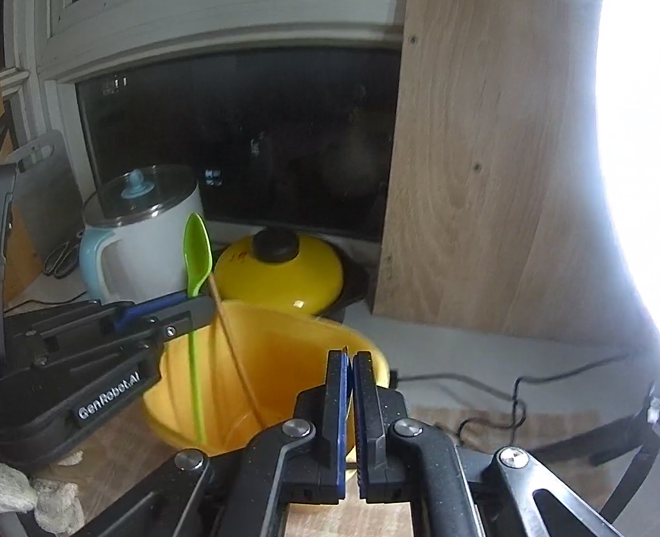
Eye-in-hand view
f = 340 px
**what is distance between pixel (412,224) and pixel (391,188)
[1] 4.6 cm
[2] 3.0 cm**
[1]

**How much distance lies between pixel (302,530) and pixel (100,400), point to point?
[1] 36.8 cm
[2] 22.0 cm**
[2]

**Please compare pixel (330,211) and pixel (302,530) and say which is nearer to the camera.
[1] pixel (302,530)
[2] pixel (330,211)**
[1]

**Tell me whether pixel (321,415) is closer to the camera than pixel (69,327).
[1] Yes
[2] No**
[1]

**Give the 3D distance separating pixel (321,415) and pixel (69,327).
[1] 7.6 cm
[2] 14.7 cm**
[2]

